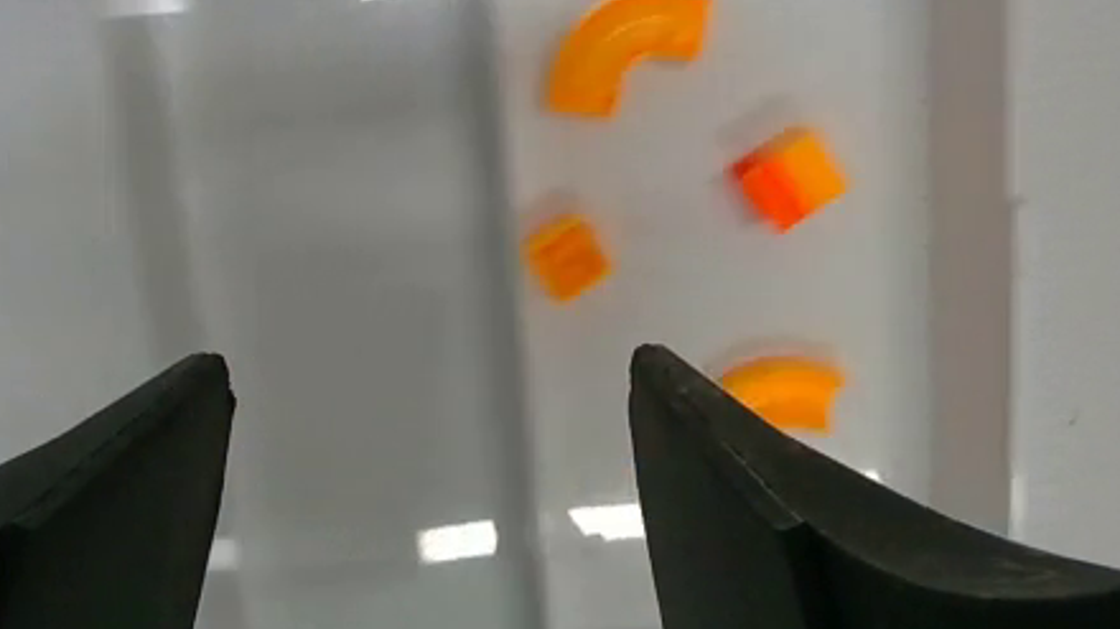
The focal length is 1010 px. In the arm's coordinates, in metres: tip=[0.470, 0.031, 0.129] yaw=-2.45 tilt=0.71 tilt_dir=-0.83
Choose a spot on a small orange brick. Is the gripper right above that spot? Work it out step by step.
Small orange brick: pixel (568, 261)
Where the gripper would land: (461, 255)
Offset right in the image ≈ 0.026 m
Offset up in the image ≈ -0.001 m
Image right, in the arm's axes = (cos(yaw), sin(yaw)) = (cos(-2.45), sin(-2.45)) = (-0.770, -0.638)
Image up, in the arm's axes = (-sin(yaw), cos(yaw)) = (0.638, -0.770)
Move = offset right × image right + offset up × image up = 0.026 × (-0.770, -0.638) + (-0.001) × (0.638, -0.770) = (-0.021, -0.016) m
Target = tip + move = (0.470, 0.031) + (-0.021, -0.016) = (0.449, 0.015) m
Distance to move = √((-0.021)² + (-0.016)²) = 0.026 m
Lined up (within 0.02 m)? 0.026 ≥ 0.02, so no
